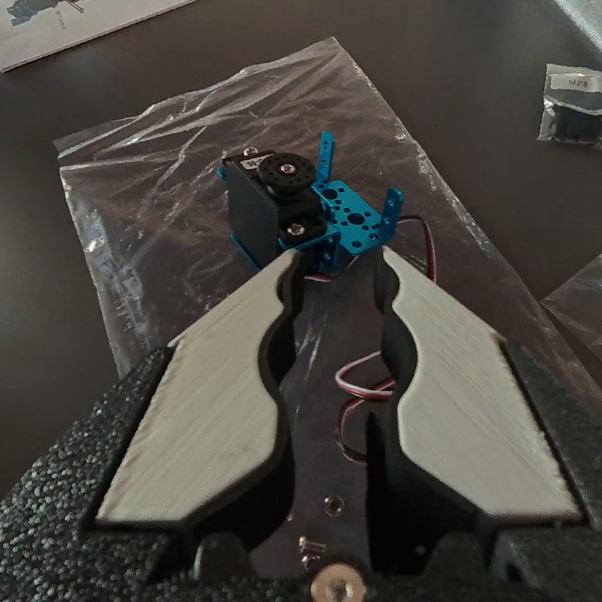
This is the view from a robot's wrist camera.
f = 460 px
* **the blue metal bracket at 350,217 distance from viewpoint (centimetres):** 20.1
* **Euclidean pixel 190,270–the black servo at 265,203 (centimetres):** 6.6
* **the black servo at 265,203 depth (centimetres):** 17.4
* **the blue metal bracket at 350,217 distance from pixel 562,197 (centimetres):** 10.6
